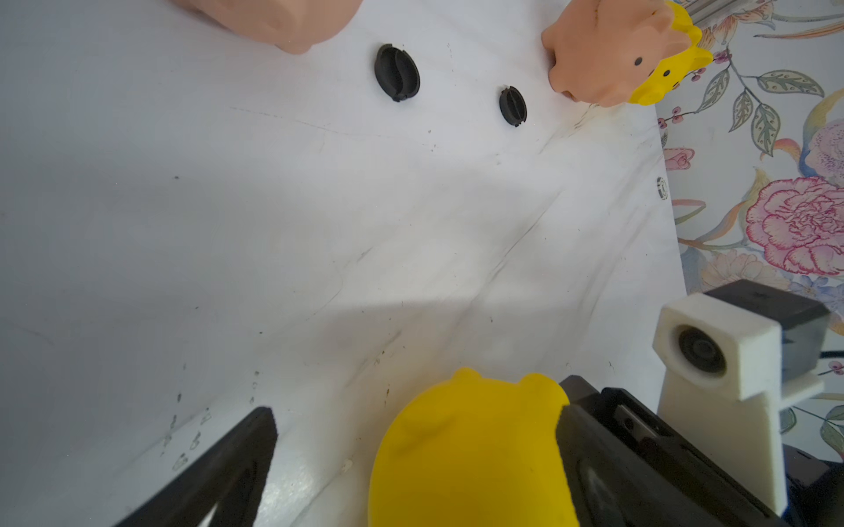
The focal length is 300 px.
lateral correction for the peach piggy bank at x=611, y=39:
Right.
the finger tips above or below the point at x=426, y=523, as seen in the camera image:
Above.
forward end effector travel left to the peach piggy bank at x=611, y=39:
27.2 cm.
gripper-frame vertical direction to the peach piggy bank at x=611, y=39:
Up.
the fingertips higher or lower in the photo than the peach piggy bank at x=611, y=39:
Lower.
